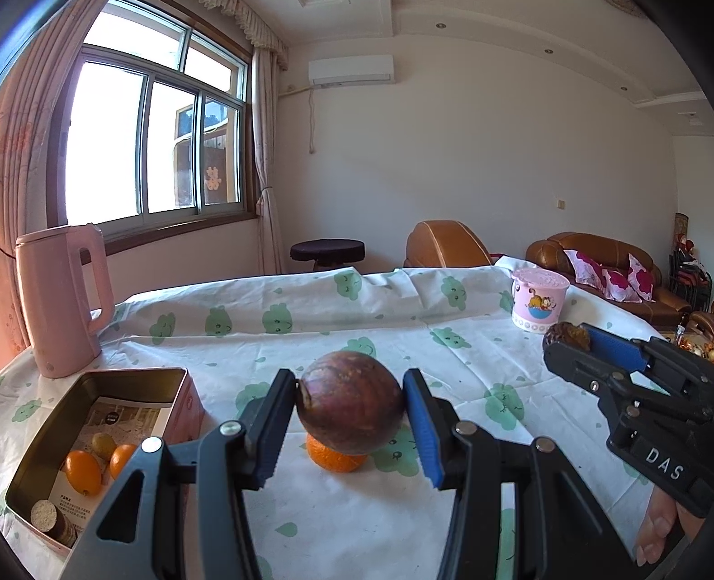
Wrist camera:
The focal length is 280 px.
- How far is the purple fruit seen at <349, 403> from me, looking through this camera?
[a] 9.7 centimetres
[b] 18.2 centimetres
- a
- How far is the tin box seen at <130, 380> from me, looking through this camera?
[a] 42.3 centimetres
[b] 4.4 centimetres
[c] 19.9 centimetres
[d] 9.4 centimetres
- c
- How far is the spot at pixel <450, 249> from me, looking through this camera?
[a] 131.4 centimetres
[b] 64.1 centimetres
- a
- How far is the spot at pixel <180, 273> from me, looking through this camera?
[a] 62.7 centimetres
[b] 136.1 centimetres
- b
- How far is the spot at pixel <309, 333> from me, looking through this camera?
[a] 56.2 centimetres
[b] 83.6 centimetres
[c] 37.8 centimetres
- c
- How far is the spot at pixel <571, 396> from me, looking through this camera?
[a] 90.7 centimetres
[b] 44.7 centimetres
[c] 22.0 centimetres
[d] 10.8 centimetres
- c
